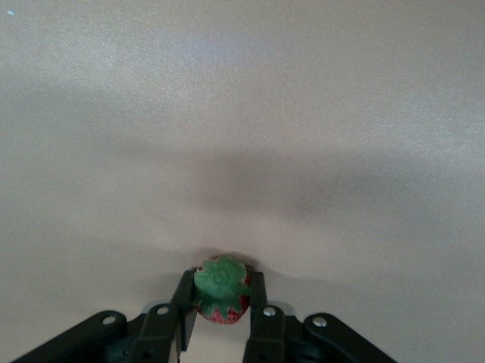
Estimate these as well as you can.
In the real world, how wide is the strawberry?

About 0.026 metres.

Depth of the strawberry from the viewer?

0.137 metres, roughly.

